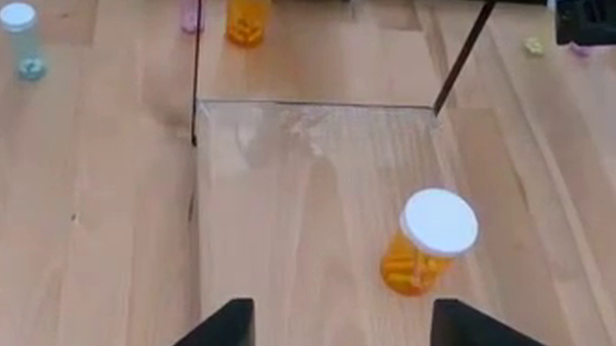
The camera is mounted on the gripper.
If I'm looking through this camera, how far away is point (36, 106)? Use metres.
Answer:
Approx. 0.506 m.
Is point (49, 183) in excess of 0.7 m from the lens? (Y/N)
Answer:
N.
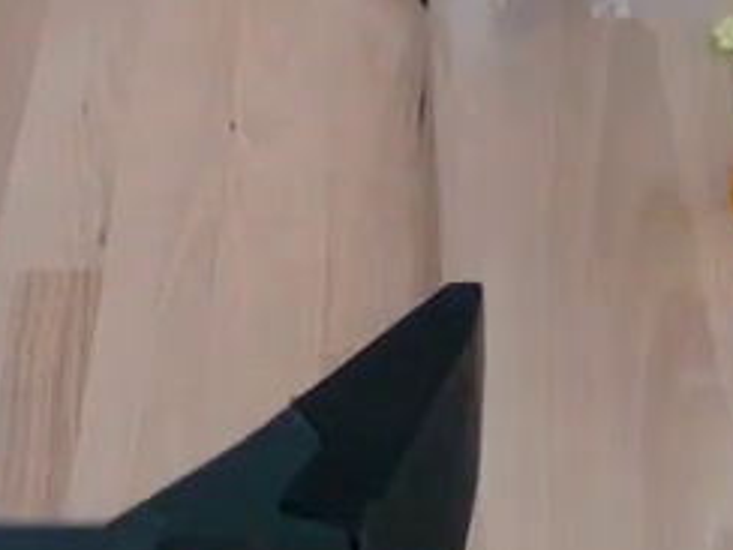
If I'm looking through this camera, how far away is point (416, 431)? Use metres.
Answer:
Approx. 0.076 m.
Is point (536, 205) in excess of 0.6 m from the lens? (Y/N)
Answer:
N.
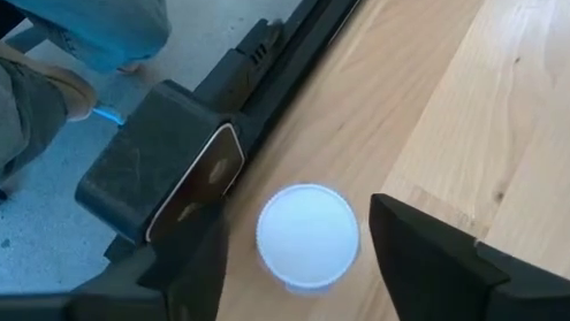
If I'm looking through this camera, how far away is point (248, 213)? Use metres.
Answer:
Approx. 0.159 m.
Is point (0, 63) in excess of 0.93 m from the lens? (Y/N)
Answer:
N.
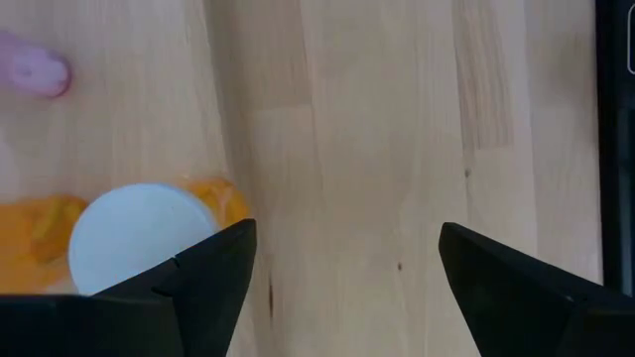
If I'm looking through this camera, how far away is point (324, 84)? Use metres.
Answer:
Approx. 0.201 m.
Is point (301, 166) in excess of 0.1 m from the lens? (Y/N)
Answer:
Y.
